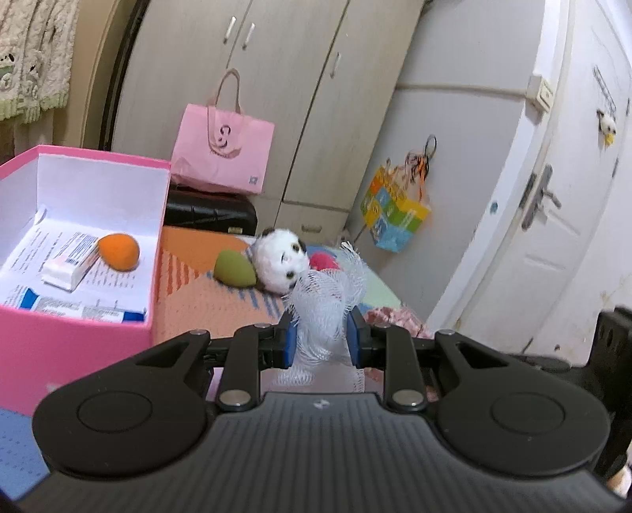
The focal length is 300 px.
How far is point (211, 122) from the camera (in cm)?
86.6
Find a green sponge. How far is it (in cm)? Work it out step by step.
Location: (234, 269)
Opposite edges: (232, 287), (241, 253)
Size in the image = sqrt((241 - 232)**2 + (287 - 253)**2) = 35 px
Physical size ~ 4.2 cm
Depth = focal length * physical size / size in the image = 300 * 4.2 / 35 = 36.0 cm
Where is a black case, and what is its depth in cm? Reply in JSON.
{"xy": [209, 211], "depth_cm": 87.1}
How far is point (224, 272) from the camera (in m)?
0.330
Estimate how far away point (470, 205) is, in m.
0.792
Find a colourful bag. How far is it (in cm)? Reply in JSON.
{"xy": [395, 209], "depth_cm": 93.8}
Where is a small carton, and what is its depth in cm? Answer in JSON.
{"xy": [69, 268], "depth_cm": 21.1}
